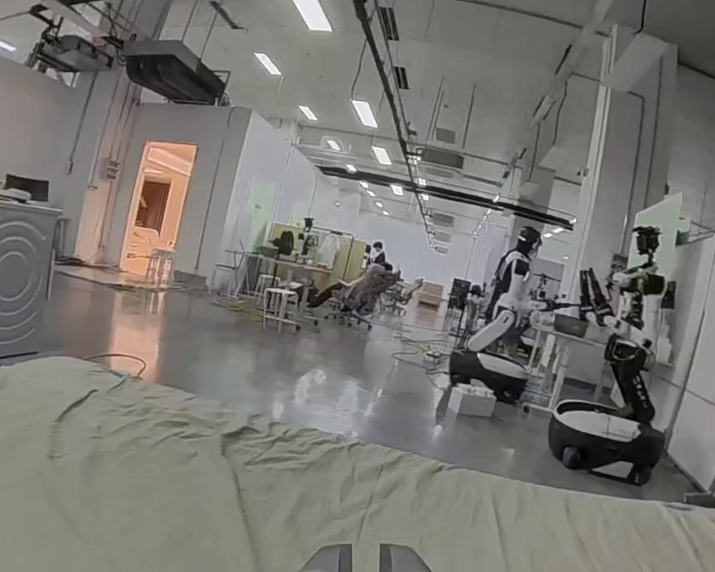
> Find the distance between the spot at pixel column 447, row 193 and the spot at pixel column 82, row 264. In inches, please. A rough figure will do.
234 inches
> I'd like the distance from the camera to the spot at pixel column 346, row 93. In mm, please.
7583 millimetres
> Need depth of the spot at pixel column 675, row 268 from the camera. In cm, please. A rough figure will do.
363 centimetres
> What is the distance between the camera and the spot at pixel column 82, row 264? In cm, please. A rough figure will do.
662 centimetres
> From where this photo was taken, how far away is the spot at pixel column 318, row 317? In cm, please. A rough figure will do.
656 centimetres
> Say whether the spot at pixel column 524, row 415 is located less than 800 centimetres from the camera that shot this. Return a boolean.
True
